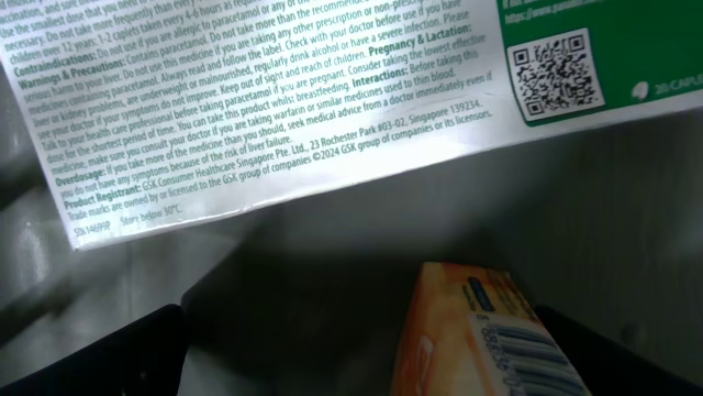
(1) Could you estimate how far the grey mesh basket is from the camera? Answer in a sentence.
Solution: This image doesn't seem to have a grey mesh basket in it.
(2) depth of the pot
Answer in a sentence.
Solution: I don't see a pot.
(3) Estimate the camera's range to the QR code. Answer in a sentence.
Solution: In camera coordinates, the QR code has a depth of 5.9 centimeters.
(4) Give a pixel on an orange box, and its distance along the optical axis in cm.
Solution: (462, 329), 6.9 centimeters
